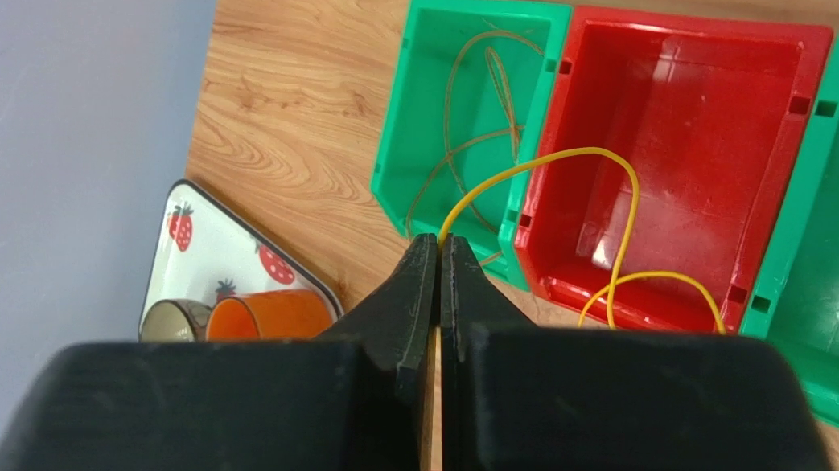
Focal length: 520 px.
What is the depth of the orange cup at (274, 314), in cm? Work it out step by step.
Real size ≈ 10.6 cm
Opposite edges: (210, 317), (328, 312)
Apparent size = sqrt((328 - 210)^2 + (317 - 312)^2) = 118 px
Depth = focal length * real size / apparent size = 520 * 10.6 / 118 = 46.7 cm
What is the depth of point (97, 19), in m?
0.60
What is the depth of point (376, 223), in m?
0.48
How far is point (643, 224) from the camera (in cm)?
33.5
